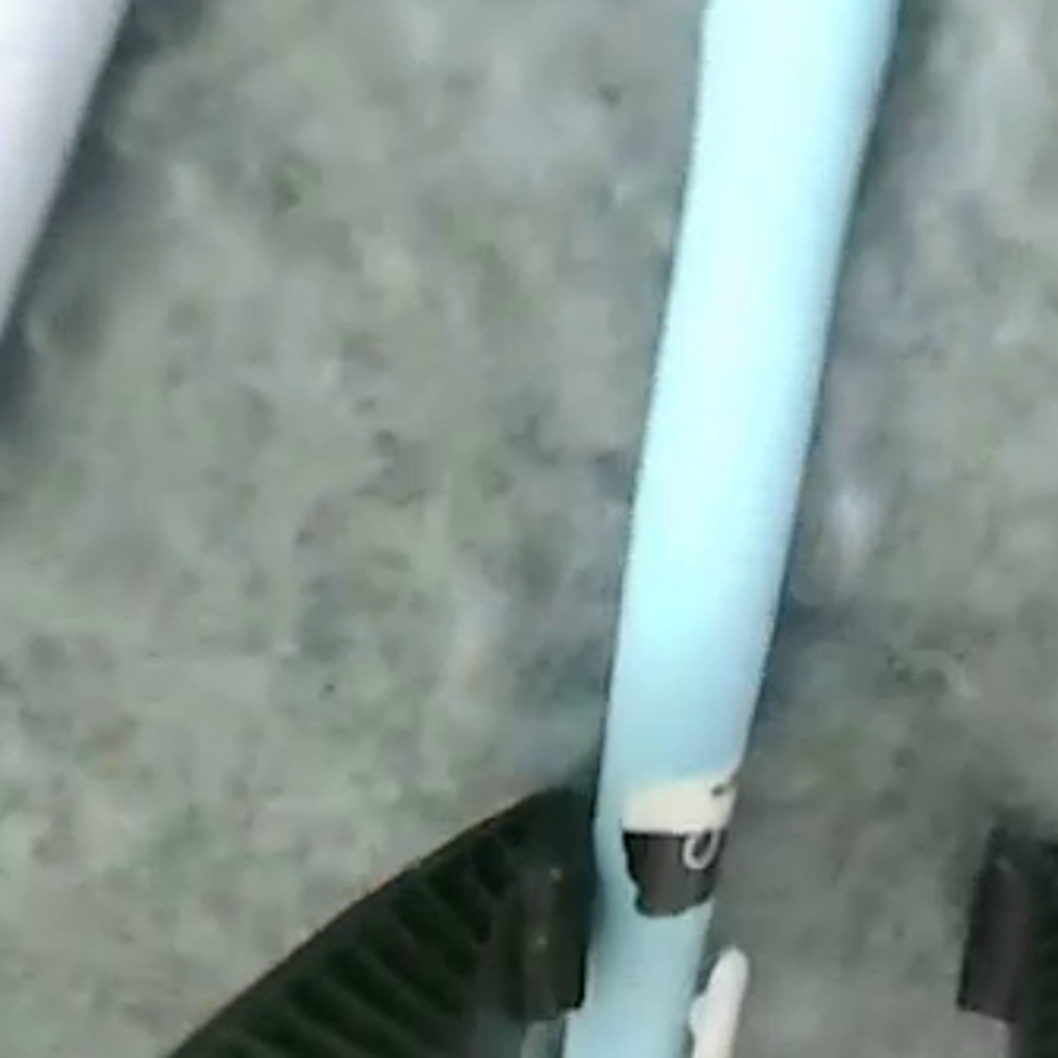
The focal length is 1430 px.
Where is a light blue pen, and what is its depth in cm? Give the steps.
Position in the image: (753, 396)
Endpoints: (625, 596), (774, 620)
Apparent size = √((774 - 625)² + (620 - 596)²) = 151 px
True size ≈ 1.1 cm
Distance = focal length · true size / apparent size = 1430 · 1.1 / 151 = 10.4 cm
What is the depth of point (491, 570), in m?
0.109
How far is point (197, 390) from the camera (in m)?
0.102
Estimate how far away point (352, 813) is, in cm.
11.9
